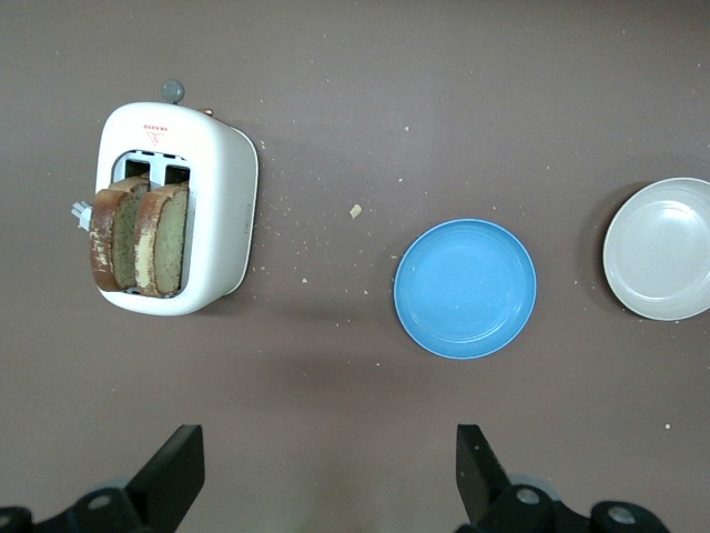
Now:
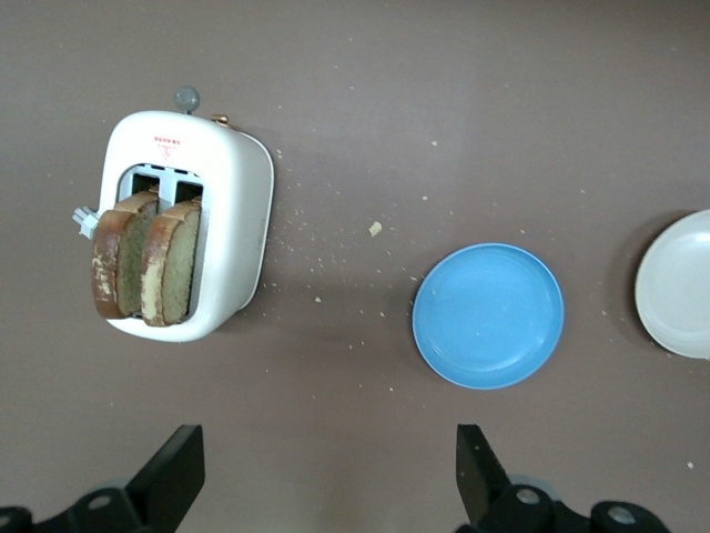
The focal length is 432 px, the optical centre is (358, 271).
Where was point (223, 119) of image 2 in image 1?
[208, 112]
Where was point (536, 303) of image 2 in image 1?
[511, 275]
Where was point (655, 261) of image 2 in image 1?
[620, 231]
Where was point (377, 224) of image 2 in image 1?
[357, 207]
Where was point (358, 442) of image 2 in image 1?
[350, 417]
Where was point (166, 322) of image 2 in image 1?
[160, 291]
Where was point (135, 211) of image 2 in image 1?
[128, 190]
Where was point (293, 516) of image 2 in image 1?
[290, 493]
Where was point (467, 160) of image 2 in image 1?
[438, 143]
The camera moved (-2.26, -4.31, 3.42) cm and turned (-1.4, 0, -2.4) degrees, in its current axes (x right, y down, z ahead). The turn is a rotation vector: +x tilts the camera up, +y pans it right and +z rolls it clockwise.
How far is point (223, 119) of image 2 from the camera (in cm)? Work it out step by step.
In image 1: (208, 112)
Lens distortion: small
Corrected for the turn = (208, 112) rotated by (1.4, 0, 2.4) degrees = (214, 94)
Parallax in y = 94 - 119 = -25 px
Pixels from centre = 94 - 271 = -177 px
Depth = (focal length * move down - pixels from centre * move ahead) / parallax = (432 * (-4.31) - (-177) * 3.42) / (-25) = (-1861.92 - (-605.34)) / (-25) = -1256.58 / (-25) = 50.3 cm
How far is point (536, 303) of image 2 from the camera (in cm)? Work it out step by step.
In image 1: (511, 275)
Lens distortion: small
Corrected for the turn = (511, 275) rotated by (1.4, 0, 2.4) degrees = (511, 271)
Parallax in y = 271 - 303 = -32 px
Pixels from centre = 271 - 271 = 0 px
Depth = (focal length * move down - pixels from centre * move ahead) / parallax = (432 * (-4.31) - 0 * 3.42) / (-32) = (-1861.92 - 0) / (-32) = -1861.92 / (-32) = 58.2 cm
